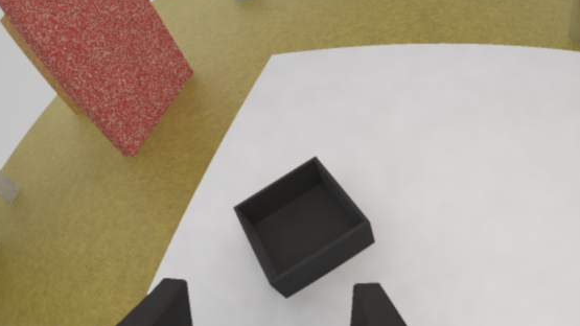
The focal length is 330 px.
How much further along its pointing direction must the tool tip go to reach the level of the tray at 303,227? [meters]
Roughly 0.206 m.
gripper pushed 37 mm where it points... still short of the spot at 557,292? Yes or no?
yes
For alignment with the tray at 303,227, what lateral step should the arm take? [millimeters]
For the tray at 303,227: 15 mm to the right.
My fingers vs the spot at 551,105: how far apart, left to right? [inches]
12.3 in to the right, more or less.
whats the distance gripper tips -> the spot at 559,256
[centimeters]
I estimate 25.9 cm.
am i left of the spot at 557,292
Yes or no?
yes
